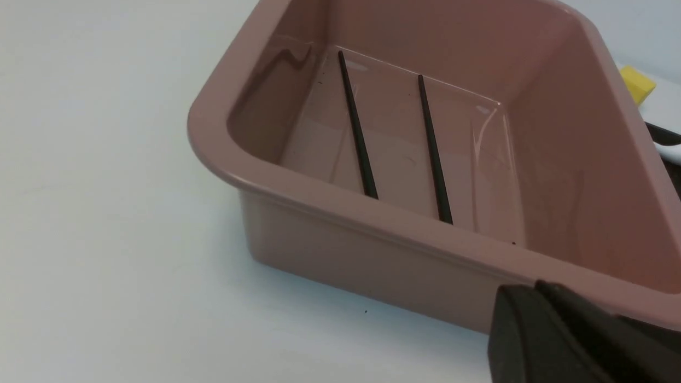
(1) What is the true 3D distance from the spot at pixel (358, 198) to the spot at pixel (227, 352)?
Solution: approximately 0.097 m
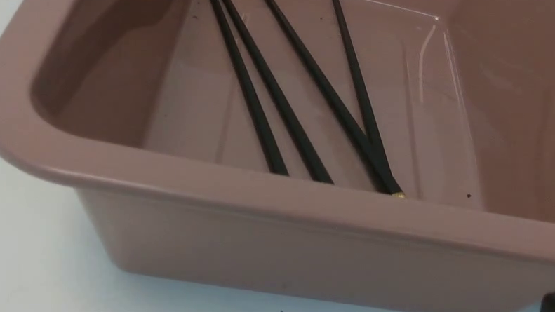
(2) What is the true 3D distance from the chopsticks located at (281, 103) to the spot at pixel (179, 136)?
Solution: approximately 0.056 m
